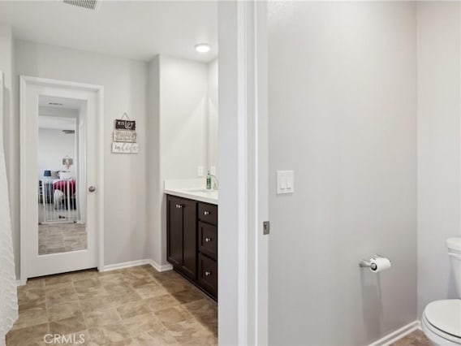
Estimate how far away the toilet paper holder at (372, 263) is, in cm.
165.7
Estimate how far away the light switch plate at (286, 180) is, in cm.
136.6
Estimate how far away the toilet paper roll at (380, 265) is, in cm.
163.1
